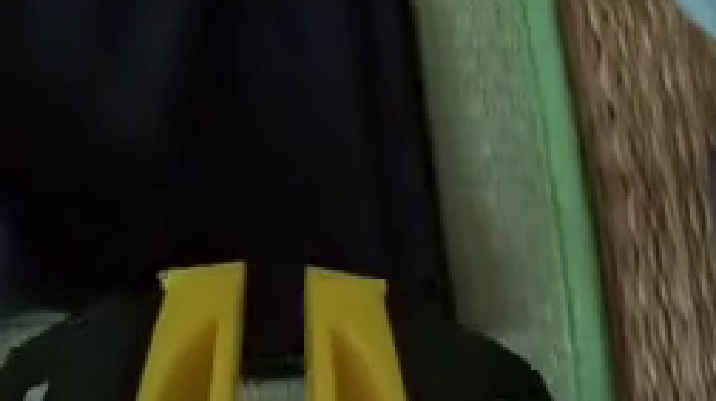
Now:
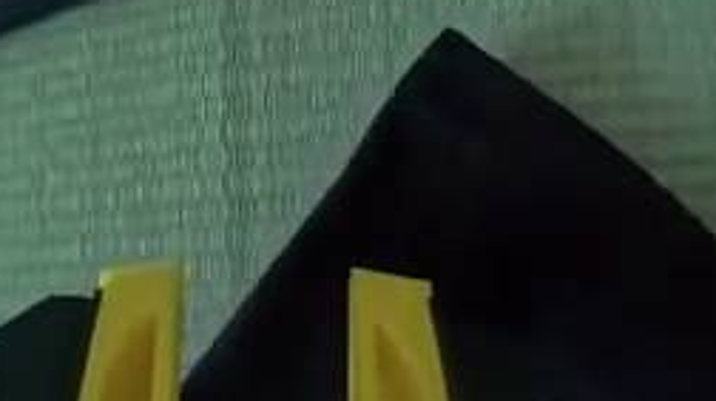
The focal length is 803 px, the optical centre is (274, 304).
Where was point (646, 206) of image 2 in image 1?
out of view
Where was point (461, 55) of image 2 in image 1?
out of view
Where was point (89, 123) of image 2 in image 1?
out of view
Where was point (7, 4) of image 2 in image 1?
out of view
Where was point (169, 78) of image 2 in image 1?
out of view
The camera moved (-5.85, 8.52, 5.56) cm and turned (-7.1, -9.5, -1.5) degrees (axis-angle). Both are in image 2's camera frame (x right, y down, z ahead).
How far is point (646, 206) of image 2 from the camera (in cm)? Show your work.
Same point in image 1: out of view, so can't triangulate
Depth ~ 19.5 cm
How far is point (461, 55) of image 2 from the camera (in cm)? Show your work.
Same point in image 1: out of view, so can't triangulate
Depth ~ 21.2 cm
